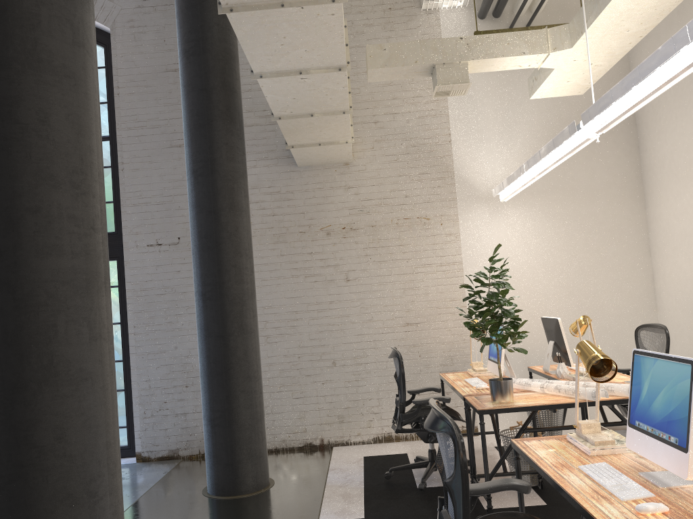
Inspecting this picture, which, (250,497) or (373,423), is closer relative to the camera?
(250,497)

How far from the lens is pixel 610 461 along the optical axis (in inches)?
102

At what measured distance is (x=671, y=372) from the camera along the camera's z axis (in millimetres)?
2223

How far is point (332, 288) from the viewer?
21.0 ft

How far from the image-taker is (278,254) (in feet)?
21.1

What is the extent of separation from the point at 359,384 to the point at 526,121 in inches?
131

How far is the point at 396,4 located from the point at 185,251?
3.54m

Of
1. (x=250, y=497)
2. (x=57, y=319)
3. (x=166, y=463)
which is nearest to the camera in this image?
(x=57, y=319)

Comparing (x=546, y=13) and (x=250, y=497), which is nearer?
(x=250, y=497)

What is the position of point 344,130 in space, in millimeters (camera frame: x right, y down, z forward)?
(-21, -1210, 5253)

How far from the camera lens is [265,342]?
6.38 meters

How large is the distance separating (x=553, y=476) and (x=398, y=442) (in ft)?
13.0

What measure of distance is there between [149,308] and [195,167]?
80.2 inches

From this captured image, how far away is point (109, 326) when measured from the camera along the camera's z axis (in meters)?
2.18

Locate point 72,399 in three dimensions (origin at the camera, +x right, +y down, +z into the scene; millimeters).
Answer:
(-903, 431, 1980)

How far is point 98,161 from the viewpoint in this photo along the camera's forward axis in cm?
220

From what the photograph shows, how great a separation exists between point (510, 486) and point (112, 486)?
1.58 metres

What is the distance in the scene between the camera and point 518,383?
4.46 metres

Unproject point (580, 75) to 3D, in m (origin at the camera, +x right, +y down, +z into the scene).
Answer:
(1.80, -1.49, 4.61)

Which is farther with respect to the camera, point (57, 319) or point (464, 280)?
point (464, 280)

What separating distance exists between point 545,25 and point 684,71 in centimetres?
402

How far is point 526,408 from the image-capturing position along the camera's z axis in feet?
12.7

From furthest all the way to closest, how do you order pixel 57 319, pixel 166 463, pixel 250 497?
pixel 166 463 > pixel 250 497 > pixel 57 319
